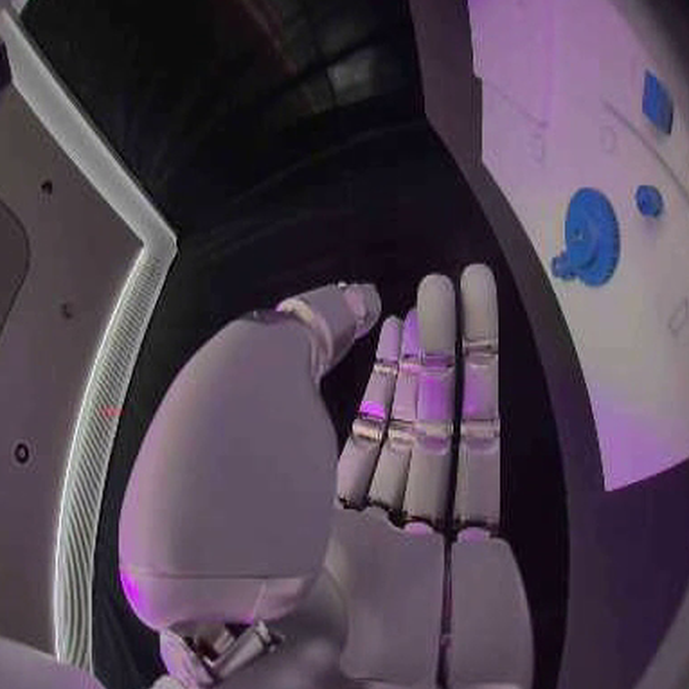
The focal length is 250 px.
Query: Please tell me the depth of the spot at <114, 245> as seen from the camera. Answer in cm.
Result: 125.3 cm
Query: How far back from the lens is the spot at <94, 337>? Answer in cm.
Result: 109.2 cm
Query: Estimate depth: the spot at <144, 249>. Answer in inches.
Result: 58.8 in
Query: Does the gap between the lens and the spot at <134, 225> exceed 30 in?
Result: Yes
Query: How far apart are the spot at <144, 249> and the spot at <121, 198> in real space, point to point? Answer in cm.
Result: 40.0 cm
